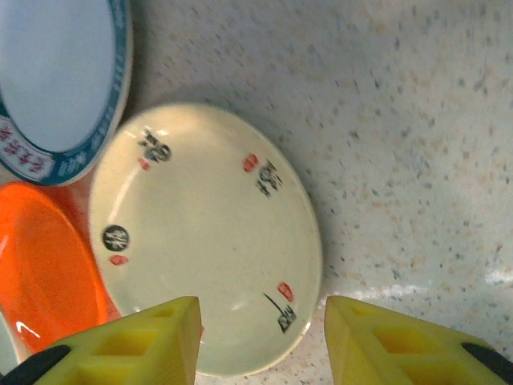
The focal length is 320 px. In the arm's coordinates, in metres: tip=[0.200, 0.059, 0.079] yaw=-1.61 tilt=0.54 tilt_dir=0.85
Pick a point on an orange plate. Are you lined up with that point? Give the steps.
Orange plate: pixel (52, 292)
Spot straight below the gripper: (314, 255)
Offset right in the picture ≈ -0.227 m
Offset up in the picture ≈ -0.065 m
Picture right, in the arm's axes = (cos(yaw), sin(yaw)) = (cos(-1.61), sin(-1.61)) = (-0.039, -0.999)
Picture up, in the arm's axes = (-sin(yaw), cos(yaw)) = (0.999, -0.039)
Move = offset right × picture right + offset up × picture up = -0.227 × (-0.039, -0.999) + (-0.065) × (0.999, -0.039) = (-0.056, 0.229) m
Target = tip + move = (0.200, 0.059) + (-0.056, 0.229) = (0.144, 0.288) m
Length of the move = √((-0.056)² + 0.229²) = 0.236 m
Lined up (within 0.02 m)? 0.236 ≥ 0.02, so no
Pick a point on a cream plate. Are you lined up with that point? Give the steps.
Cream plate: pixel (202, 212)
Spot straight below the gripper: (314, 255)
Offset right in the picture ≈ -0.072 m
Offset up in the picture ≈ 0.013 m
Picture right, in the arm's axes = (cos(yaw), sin(yaw)) = (cos(-1.61), sin(-1.61)) = (-0.039, -0.999)
Picture up, in the arm's axes = (-sin(yaw), cos(yaw)) = (0.999, -0.039)
Move = offset right × picture right + offset up × picture up = -0.072 × (-0.039, -0.999) + 0.013 × (0.999, -0.039) = (0.016, 0.071) m
Target = tip + move = (0.200, 0.059) + (0.016, 0.071) = (0.216, 0.130) m
Length of the move = √(0.016² + 0.071²) = 0.073 m
Lined up (within 0.02 m)? 0.073 ≥ 0.02, so no
